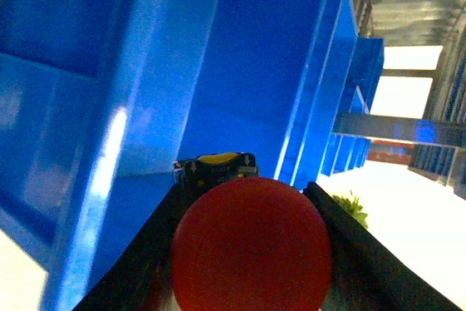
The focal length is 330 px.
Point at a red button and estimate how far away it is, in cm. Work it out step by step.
Position in the image: (251, 249)
Edges: (172, 246), (330, 246)
Size in the image = 330 - 172 = 158 px
True size ~ 3.5 cm
Depth = focal length * true size / size in the image = 330 * 3.5 / 158 = 7.3 cm
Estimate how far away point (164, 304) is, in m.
0.070
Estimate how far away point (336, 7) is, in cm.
61.9
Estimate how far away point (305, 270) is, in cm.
6.9
